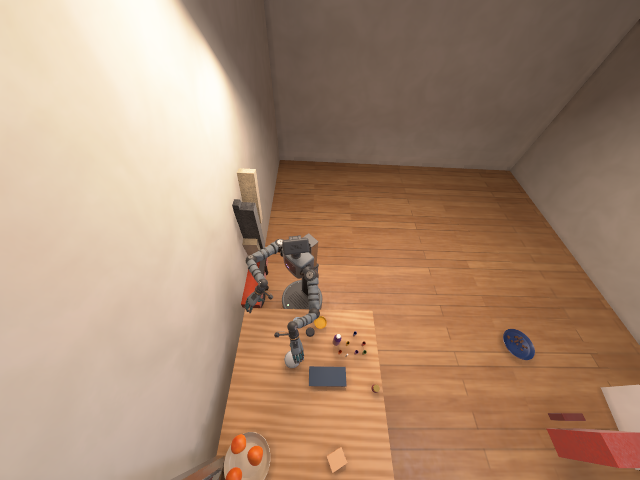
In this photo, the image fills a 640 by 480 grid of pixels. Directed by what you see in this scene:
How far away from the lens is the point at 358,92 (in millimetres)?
3410

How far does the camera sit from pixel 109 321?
2.407ft

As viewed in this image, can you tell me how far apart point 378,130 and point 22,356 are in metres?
4.261

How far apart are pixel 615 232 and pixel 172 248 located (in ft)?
15.483

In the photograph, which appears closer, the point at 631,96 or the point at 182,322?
the point at 182,322

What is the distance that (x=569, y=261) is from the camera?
3312 mm

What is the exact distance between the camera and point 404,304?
281.0 centimetres

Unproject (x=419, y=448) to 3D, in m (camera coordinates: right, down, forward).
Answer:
(0.867, 1.817, 2.043)

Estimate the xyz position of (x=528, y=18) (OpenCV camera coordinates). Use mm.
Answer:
(2455, -2609, 2761)

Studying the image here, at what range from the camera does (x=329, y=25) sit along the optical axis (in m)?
2.818

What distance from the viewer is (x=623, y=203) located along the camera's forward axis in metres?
2.847

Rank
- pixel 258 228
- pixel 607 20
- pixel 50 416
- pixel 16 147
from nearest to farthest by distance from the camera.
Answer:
pixel 16 147
pixel 50 416
pixel 258 228
pixel 607 20

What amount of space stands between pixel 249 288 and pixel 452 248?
2.808m

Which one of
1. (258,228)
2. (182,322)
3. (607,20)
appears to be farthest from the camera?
(607,20)

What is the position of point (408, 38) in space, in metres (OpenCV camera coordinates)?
(1.100, -2.504, 2.913)

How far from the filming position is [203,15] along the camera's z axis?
1.270 metres

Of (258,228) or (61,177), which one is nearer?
(61,177)

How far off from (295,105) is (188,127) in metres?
2.840

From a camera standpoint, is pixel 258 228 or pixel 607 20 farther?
pixel 607 20

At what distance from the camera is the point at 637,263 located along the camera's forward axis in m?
2.708

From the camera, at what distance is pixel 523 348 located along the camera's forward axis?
2.576m

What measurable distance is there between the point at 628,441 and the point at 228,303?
9.733ft

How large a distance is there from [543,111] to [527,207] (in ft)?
4.827
